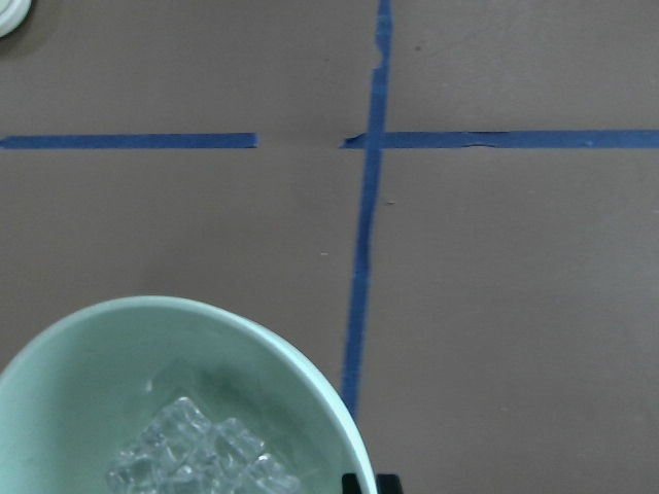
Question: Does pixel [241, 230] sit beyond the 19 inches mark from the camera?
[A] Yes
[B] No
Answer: B

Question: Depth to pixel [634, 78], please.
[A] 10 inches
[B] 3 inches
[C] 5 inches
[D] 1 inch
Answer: A

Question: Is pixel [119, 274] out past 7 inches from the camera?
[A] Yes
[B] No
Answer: A

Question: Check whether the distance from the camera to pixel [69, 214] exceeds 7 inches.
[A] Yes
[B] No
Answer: A

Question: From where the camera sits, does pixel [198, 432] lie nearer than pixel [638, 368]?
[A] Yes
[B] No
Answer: A

